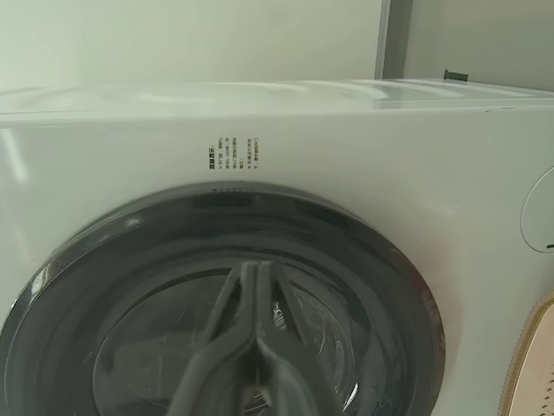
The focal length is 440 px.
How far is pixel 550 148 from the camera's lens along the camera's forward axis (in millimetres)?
471

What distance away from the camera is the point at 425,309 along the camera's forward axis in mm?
478

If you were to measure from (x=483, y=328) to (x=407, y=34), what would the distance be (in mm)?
824

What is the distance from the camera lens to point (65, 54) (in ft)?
3.17

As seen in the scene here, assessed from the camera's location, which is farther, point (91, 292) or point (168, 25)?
point (168, 25)

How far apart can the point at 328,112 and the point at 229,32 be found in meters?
0.66

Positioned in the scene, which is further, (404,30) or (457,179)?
(404,30)

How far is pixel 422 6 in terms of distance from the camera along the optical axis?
1.05 metres

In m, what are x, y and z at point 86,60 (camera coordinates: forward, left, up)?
(0.976, 0.409, 0.314)

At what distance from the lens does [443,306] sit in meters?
0.51

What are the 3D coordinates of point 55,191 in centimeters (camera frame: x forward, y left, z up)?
(40.9, 20.7, 1.5)

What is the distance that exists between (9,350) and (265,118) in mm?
349

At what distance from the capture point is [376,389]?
0.51 metres

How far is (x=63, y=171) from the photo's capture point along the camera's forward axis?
0.41m

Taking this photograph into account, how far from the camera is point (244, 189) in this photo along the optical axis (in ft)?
1.37

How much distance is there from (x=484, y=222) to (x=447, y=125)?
120 mm

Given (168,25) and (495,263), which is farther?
(168,25)

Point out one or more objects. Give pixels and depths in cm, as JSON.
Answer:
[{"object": "basket", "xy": [550, 408], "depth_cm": 48.2}]
